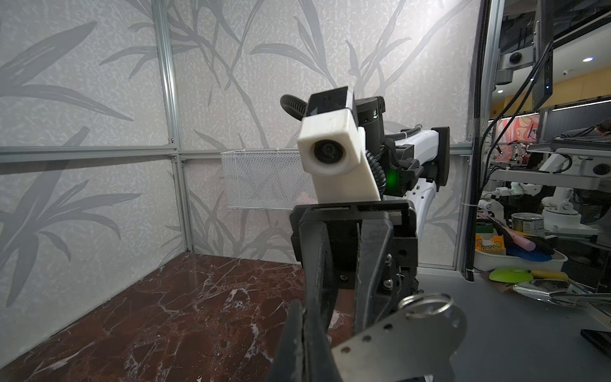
Camera distance of pixel [255, 183]? Round it. Answer in a sentence.
Answer: Pixel [255, 183] is at a depth of 31 in.
How far are pixel [457, 56] and pixel [255, 183] from each other? Round it. Answer in a sentence.
Answer: Pixel [457, 56] and pixel [255, 183] sit about 29 in from each other.
how far away is pixel [209, 30] from the camera in this shot
Round it. Answer in a sentence.
Answer: The distance from the camera to pixel [209, 30] comes out to 30 in.
Quick one: depth of pixel [99, 286]? Round it. Answer in a sentence.
Answer: From the look of it, pixel [99, 286] is 24 in from the camera.
distance from camera to pixel [546, 236]? Round it. Answer in a sentence.
Answer: Pixel [546, 236] appears at a camera distance of 25 in.
How far is pixel [398, 127] away from pixel [546, 236]? Round it. Answer in a sentence.
Answer: The 3D distance between pixel [398, 127] and pixel [546, 236] comes to 21 in.
